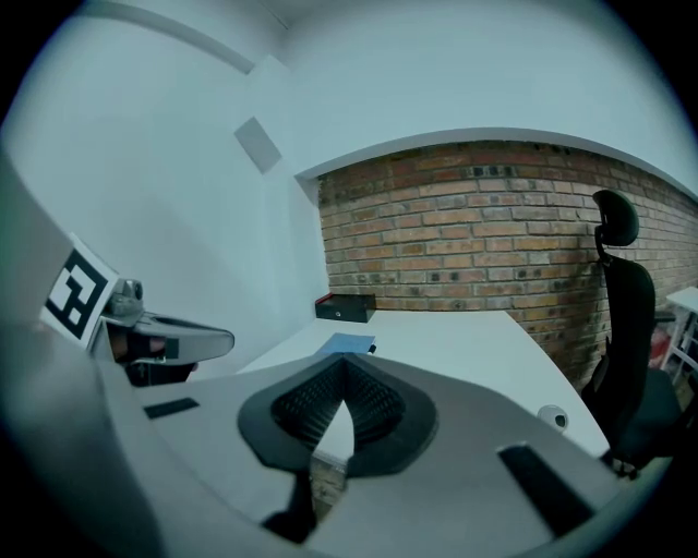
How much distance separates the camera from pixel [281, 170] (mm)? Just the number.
618
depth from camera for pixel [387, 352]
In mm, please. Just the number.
429
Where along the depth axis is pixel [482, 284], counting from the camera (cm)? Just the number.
55.0
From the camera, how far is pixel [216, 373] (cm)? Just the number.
43.9
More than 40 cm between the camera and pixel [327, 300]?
yep
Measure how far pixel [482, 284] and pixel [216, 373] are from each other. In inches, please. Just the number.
41.4
